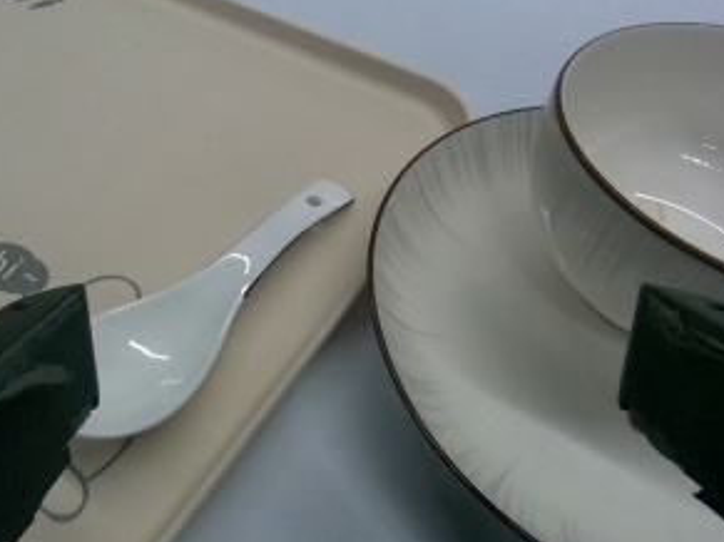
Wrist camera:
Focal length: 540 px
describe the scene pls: A white spoon with a hole in its handle lies on a beige tray with grey printed designs. To the right, a white bowl with a dark rim sits on a matching plate. Two dark gripper fingers come in from the left and right edges.
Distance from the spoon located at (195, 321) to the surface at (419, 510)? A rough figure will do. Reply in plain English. The distance of the surface at (419, 510) from the spoon located at (195, 321) is about 0.09m.
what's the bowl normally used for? Holding food such as soup or rice
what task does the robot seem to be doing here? Probably handling or arranging tableware
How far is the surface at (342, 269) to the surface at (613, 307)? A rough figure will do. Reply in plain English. Straight-line distance, the surface at (342, 269) to the surface at (613, 307): 0.09m.
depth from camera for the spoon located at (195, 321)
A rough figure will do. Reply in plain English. By my estimate, the spoon located at (195, 321) is 0.18m from the camera.
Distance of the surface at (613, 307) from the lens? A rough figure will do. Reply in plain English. The surface at (613, 307) lies at roughly 0.16m from the camera.
